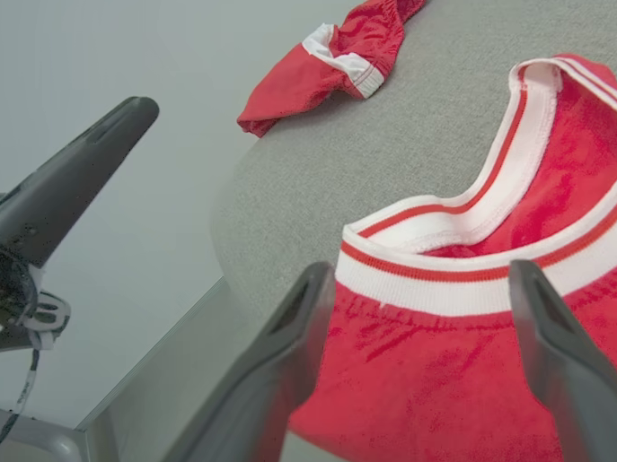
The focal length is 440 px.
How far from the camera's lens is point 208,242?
35.69 inches

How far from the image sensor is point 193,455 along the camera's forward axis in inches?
2.55

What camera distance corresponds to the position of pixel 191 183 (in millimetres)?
858

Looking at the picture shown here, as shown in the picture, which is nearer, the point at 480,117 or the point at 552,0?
the point at 480,117

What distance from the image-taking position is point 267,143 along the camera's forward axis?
1.607 ft

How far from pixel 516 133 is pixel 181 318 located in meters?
0.860

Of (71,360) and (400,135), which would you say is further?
(71,360)

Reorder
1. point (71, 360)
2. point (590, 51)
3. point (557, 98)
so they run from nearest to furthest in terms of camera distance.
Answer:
point (557, 98)
point (590, 51)
point (71, 360)

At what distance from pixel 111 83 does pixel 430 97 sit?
59.9 centimetres

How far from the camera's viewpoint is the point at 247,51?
814mm

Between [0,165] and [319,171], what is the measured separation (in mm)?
593

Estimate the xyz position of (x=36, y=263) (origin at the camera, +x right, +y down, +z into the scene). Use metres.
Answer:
(-0.109, 0.013, 0.204)

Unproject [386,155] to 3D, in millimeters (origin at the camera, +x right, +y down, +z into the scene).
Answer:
(56, -54, 314)

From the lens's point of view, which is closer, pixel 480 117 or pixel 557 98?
pixel 557 98

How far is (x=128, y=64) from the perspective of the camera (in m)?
0.758

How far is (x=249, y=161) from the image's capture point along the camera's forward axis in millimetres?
497

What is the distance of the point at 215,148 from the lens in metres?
0.853

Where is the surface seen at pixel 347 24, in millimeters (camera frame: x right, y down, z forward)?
(43, -230, 495)

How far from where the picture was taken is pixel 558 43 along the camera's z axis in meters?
0.263

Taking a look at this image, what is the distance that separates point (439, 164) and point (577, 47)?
4.49 inches

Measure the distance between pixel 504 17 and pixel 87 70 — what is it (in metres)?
0.637

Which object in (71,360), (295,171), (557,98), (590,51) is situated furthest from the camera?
(71,360)

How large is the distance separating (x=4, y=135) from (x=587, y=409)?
841 mm
